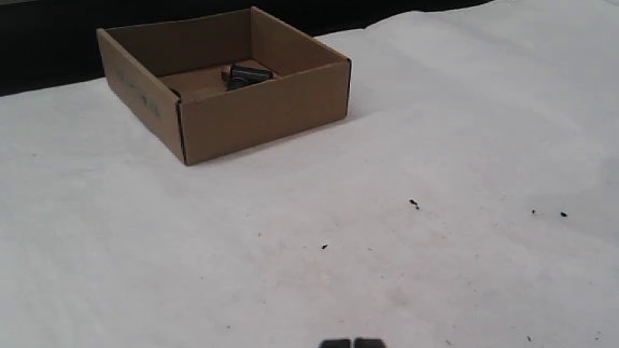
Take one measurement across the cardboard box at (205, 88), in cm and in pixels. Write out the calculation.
Physical span ≈ 18.5 cm
Opposite edges: (122, 100), (349, 68)
Span in the image = √((349 - 122)² + (100 - 68)²) = 229 px
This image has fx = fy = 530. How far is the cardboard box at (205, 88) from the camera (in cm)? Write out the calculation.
Depth = focal length · physical span / span in the image = 530 · 18.5 / 229 = 42.8 cm
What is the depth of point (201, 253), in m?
0.310
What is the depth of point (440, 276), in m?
0.310
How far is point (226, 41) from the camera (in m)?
0.505
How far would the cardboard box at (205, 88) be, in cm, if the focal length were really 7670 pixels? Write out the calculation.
Depth = focal length · physical span / span in the image = 7670 · 18.5 / 229 = 619.6 cm
